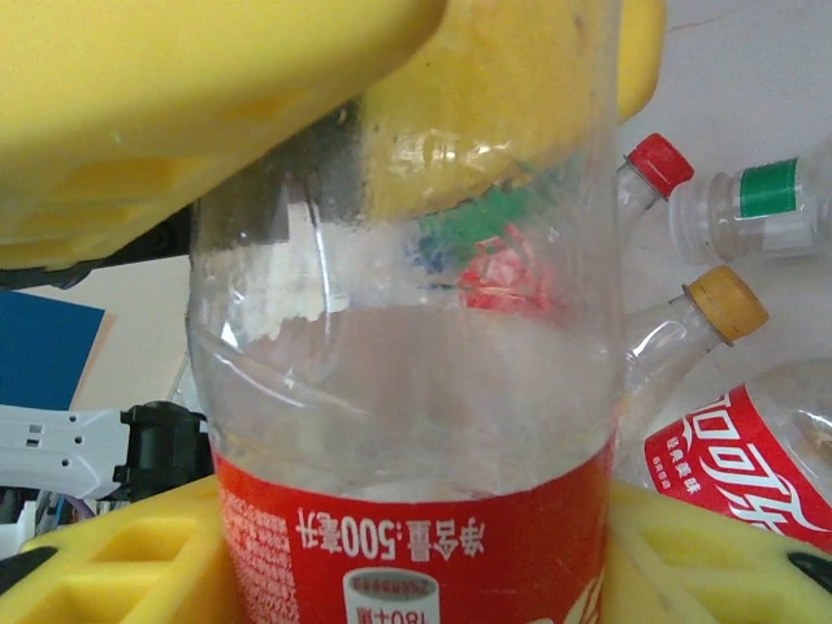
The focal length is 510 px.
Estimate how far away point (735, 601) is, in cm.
5.5
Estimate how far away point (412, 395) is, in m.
0.055
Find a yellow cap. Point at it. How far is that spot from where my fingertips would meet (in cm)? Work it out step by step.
Where the fingertips would meet: at (420, 494), depth ≈ 9.4 cm
Yellow cap: at (723, 298), depth ≈ 20.4 cm
Ahead = object depth - fingertip depth = 20.4 - 9.4 = 11.0 cm
Right of the fingertips ≈ 12.3 cm
Down from the fingertips ≈ -3.9 cm
Total distance = √(ahead² + right² + down²) = √(11.0² + 12.3² + (-3.9)²) = 17.0 cm
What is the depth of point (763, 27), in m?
0.262
